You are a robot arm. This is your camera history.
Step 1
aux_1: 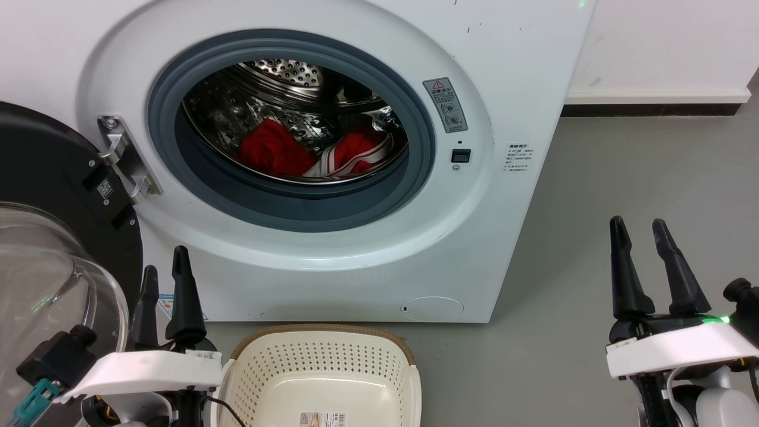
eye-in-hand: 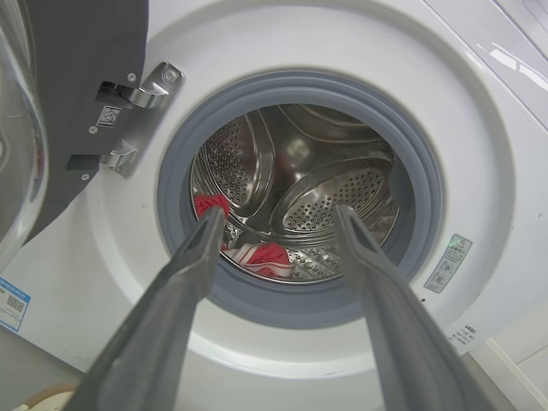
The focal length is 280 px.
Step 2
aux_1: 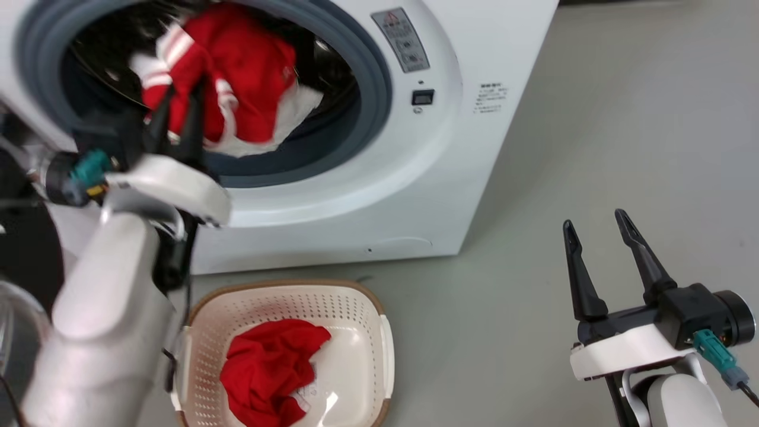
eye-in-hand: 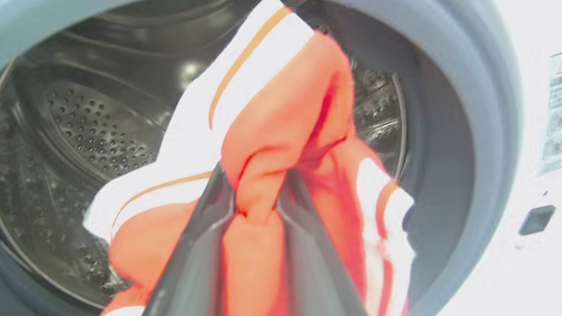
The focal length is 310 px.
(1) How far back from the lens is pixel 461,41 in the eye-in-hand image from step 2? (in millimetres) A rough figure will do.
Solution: 137 millimeters
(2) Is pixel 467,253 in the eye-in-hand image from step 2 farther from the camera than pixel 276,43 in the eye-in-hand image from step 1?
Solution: No
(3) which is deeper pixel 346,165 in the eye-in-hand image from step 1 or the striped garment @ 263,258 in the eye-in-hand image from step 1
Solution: Pixel 346,165 in the eye-in-hand image from step 1
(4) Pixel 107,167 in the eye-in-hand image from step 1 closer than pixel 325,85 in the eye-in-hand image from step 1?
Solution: No
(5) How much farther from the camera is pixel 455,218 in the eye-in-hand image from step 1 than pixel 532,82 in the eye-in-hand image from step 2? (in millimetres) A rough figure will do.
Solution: 161 millimeters
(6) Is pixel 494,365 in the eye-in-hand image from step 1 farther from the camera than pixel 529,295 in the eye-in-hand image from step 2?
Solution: Yes
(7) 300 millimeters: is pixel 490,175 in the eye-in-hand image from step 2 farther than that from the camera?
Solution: No
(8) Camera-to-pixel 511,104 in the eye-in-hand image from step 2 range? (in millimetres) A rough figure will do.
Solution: 161 millimeters
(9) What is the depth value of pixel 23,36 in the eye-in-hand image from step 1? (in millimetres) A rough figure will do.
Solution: 163 millimeters
